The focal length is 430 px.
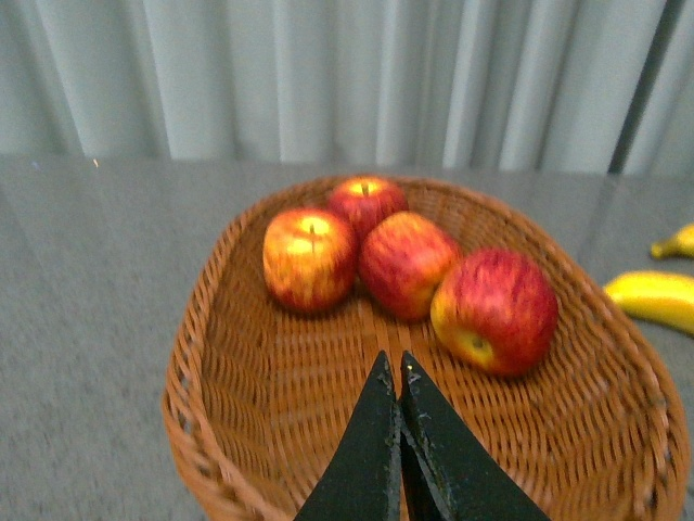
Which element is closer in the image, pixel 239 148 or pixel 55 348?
pixel 55 348

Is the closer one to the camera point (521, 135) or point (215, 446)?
point (215, 446)

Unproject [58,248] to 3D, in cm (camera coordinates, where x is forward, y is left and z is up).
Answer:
(42.1, 28.4, 1.8)

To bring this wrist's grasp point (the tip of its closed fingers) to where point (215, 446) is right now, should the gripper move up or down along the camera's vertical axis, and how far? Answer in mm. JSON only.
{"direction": "down", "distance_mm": 46}

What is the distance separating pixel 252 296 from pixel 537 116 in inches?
19.71

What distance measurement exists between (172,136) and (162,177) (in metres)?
0.085

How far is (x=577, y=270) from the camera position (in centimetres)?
27.5

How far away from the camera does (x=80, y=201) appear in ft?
1.682

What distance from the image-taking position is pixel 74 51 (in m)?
0.565

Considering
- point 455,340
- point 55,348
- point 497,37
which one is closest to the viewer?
point 455,340

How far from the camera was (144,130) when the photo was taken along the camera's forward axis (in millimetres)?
665

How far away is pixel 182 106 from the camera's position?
60.1 cm

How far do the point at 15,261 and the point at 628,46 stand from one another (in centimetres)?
72.8

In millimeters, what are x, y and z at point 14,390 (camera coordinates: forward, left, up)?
(269, 209, -78)

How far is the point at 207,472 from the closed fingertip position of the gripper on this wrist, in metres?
0.096

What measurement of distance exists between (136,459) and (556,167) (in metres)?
0.653

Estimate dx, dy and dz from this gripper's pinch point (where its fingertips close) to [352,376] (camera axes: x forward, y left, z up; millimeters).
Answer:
(165, 5, -46)

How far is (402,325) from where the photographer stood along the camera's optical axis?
307 mm

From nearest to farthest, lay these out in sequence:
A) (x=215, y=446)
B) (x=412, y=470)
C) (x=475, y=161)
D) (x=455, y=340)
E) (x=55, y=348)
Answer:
1. (x=412, y=470)
2. (x=215, y=446)
3. (x=455, y=340)
4. (x=55, y=348)
5. (x=475, y=161)

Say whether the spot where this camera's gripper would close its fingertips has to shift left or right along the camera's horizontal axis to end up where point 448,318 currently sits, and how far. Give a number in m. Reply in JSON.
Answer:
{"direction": "right", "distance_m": 0.049}

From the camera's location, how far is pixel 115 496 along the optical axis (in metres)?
0.213

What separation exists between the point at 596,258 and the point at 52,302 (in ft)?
1.614

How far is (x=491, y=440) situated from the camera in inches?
9.00

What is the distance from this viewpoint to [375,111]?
62.2 centimetres

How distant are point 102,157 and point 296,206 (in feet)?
1.412

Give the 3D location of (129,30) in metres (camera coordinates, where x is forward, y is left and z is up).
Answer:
(0.590, 0.299, 0.324)

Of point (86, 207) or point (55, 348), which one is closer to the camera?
point (55, 348)
